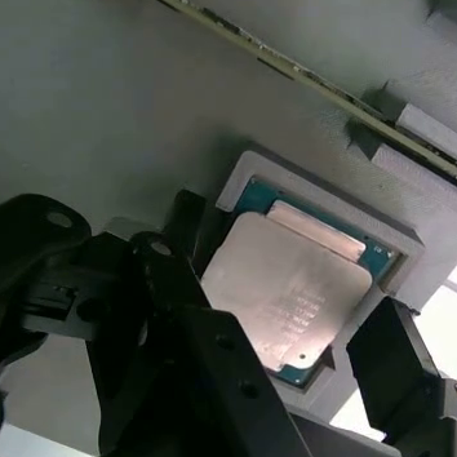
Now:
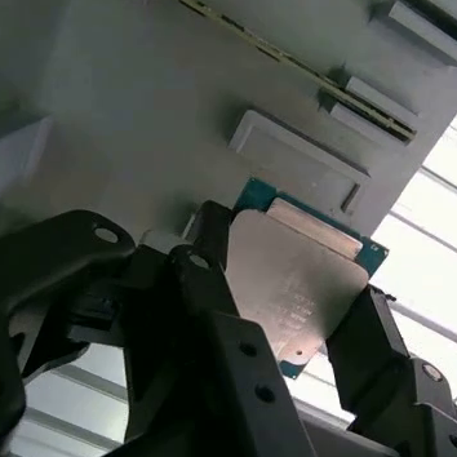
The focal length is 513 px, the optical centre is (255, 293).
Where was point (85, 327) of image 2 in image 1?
on the gripper
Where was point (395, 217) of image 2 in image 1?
[450, 288]
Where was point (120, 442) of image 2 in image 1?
out of view
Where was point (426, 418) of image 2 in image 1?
on the gripper
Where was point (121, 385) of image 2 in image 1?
out of view
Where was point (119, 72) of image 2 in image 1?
[56, 95]
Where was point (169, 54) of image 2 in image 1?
[129, 68]
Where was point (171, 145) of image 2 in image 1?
[136, 196]
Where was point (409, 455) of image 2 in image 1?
on the gripper
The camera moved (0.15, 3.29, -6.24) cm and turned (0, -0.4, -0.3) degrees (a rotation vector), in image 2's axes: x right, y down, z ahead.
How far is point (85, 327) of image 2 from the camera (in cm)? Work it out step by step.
Match in image 1: it moves with the camera, so can't triangulate
Estimated depth ≈ 10.2 cm
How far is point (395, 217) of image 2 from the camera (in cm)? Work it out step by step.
Match in image 1: (450, 288)
Lens distortion: small
Without the rotation = (450, 288) rotated by (0, 0.4, 0.3) degrees = (454, 289)
Parallax in y = 289 - 217 = 72 px
Pixels from centre = 289 - 293 = -4 px
Depth = (focal length * move down - pixels from centre * move ahead) / parallax = (513 * 3.29 - (-4) * (-6.24)) / 72 = (1687.77 - 24.96) / 72 = 1662.81 / 72 = 23.1 cm
